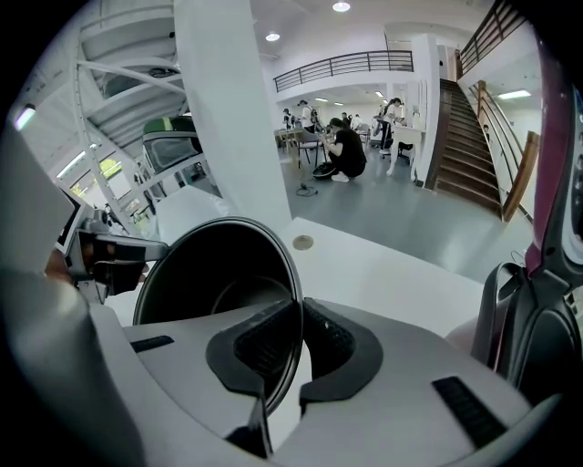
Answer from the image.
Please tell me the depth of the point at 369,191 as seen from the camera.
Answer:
1.586 m
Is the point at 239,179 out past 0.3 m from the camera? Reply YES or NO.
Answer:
YES
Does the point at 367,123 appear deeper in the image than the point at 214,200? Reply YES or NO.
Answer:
YES
